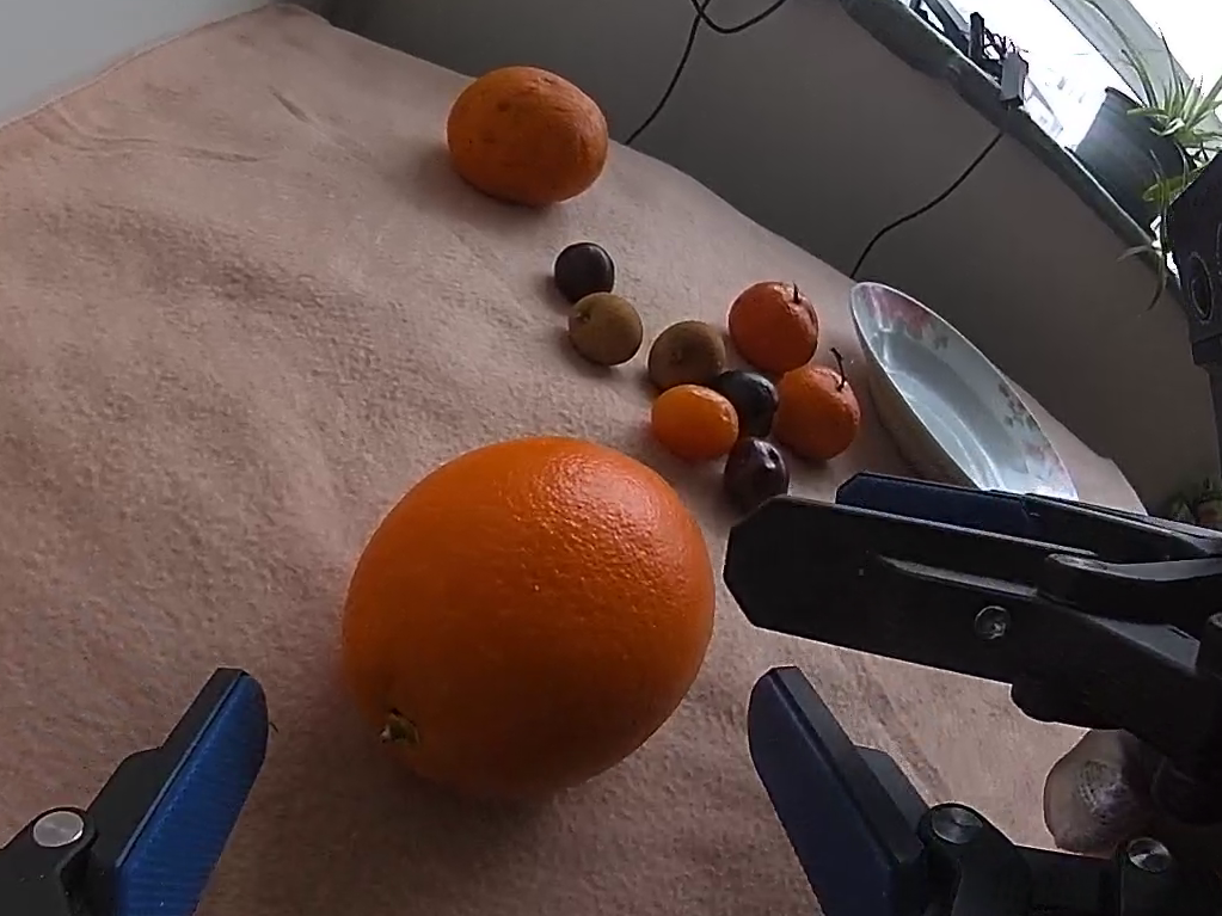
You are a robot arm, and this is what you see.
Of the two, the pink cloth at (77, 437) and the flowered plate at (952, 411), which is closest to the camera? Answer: The pink cloth is the nearer one.
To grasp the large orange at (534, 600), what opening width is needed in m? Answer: Looks like 0.066 m.
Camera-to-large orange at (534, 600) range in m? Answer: 0.106 m, roughly.
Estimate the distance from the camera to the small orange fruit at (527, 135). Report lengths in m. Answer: Estimated at 0.281 m.
